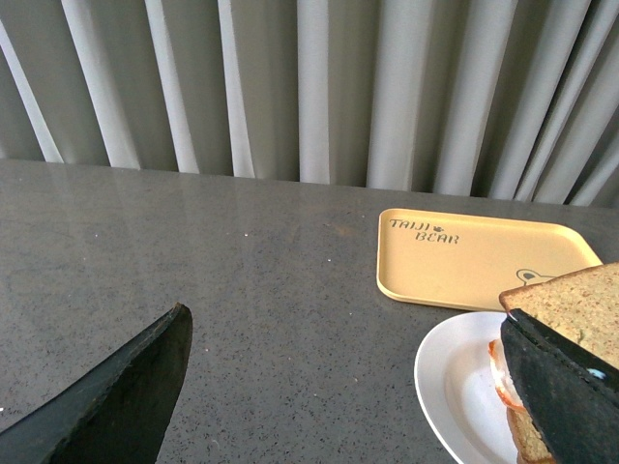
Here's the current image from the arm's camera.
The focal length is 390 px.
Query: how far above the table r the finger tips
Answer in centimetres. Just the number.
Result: 24
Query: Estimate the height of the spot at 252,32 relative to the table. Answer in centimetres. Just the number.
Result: 26
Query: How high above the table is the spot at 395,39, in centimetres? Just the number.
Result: 26
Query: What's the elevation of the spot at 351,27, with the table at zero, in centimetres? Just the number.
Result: 27
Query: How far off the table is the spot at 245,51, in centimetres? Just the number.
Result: 24
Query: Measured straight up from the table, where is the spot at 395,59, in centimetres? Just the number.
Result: 23
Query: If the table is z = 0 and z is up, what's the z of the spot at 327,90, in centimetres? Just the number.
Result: 18
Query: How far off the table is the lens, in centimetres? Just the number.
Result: 31
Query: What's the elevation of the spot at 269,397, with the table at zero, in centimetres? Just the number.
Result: 0
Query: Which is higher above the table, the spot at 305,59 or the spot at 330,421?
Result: spot at 305,59
